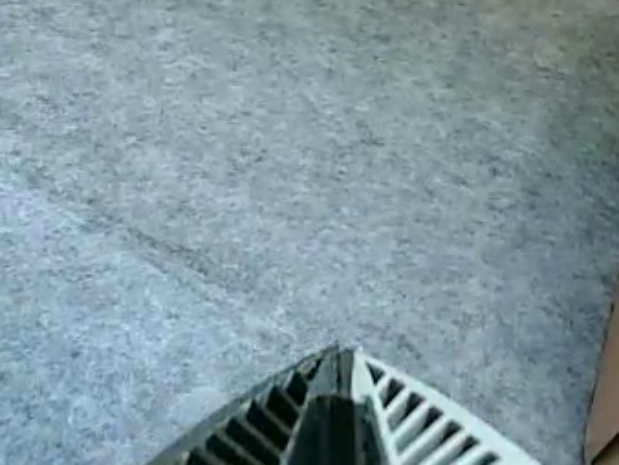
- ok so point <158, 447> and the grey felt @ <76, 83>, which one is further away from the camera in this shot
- the grey felt @ <76, 83>
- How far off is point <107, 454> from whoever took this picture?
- 19.1cm
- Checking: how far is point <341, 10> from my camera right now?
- 32.2cm
